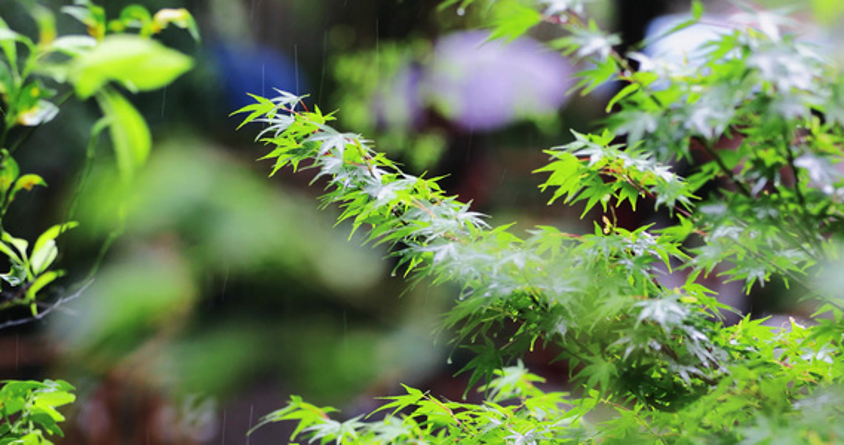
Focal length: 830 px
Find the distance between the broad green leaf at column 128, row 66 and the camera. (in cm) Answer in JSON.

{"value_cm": 51.4}

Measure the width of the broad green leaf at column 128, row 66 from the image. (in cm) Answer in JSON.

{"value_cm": 3.4}

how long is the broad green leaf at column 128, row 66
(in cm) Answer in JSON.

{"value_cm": 7.5}

